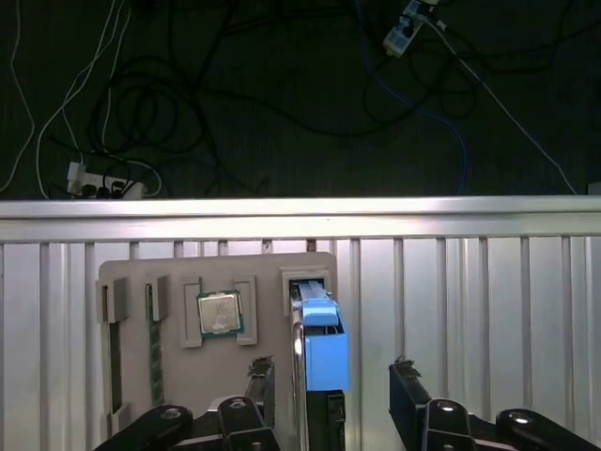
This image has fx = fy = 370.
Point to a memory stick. (151, 343)
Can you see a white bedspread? no
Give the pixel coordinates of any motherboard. not in this picture
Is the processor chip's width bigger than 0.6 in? yes
